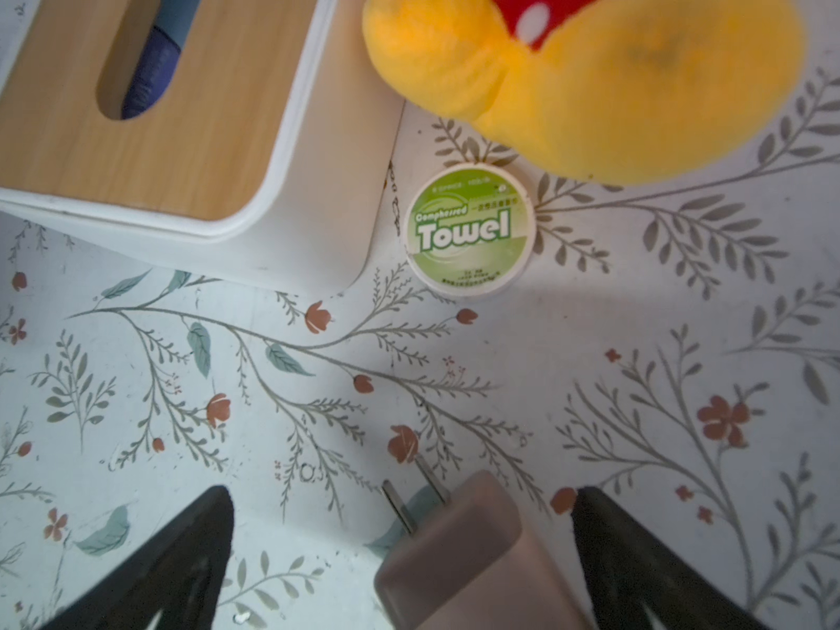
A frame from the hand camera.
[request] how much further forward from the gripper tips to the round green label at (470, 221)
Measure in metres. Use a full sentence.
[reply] For the fingertips to be even with the round green label at (470, 221), the arm must advance 0.060 metres.
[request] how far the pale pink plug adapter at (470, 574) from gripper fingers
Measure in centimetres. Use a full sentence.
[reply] The gap from the gripper tips to the pale pink plug adapter at (470, 574) is around 2.1 centimetres.
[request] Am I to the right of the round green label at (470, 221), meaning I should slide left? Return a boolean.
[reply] False
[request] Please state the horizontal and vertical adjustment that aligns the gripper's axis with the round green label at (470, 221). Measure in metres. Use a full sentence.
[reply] Aligning the claw with the round green label at (470, 221) in the end effector's frame takes 0.022 metres to the right and 0.058 metres up.
